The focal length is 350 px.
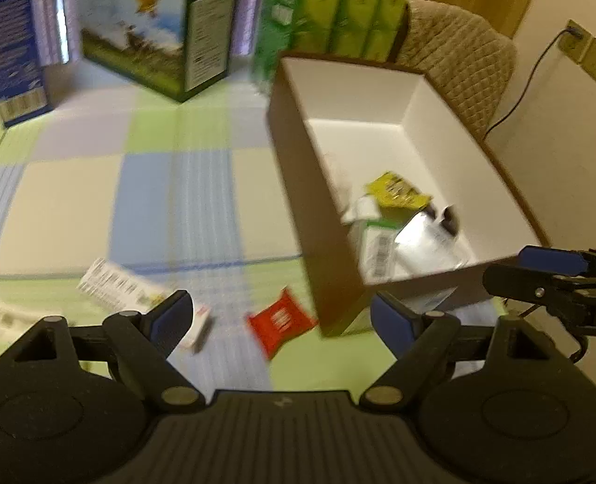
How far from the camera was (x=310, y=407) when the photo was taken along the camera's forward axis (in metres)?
0.06

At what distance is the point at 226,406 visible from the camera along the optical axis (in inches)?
2.36

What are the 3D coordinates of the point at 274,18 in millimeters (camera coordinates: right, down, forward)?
(-32, -322, 431)

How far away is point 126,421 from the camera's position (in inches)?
2.02

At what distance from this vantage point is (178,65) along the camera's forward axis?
1.400ft

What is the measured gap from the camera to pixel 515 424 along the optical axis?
4.8 centimetres

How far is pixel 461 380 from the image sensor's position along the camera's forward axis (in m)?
0.06

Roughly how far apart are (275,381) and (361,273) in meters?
0.14

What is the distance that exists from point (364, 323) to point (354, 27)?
1.477 feet

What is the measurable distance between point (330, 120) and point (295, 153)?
19.7 centimetres

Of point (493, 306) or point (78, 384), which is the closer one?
point (78, 384)

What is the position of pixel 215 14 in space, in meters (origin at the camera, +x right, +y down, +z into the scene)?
(-0.117, -0.327, 0.415)

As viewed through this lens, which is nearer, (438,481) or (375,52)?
(438,481)

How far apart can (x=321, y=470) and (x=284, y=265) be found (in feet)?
1.07

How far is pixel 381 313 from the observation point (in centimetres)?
12.8

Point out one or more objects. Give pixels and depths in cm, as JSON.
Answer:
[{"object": "white cartons", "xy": [124, 287], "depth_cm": 29.0}, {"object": "red packet", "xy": [280, 323], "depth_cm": 30.9}]

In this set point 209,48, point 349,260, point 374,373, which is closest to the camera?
point 349,260

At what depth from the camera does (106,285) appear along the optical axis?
28.6 centimetres
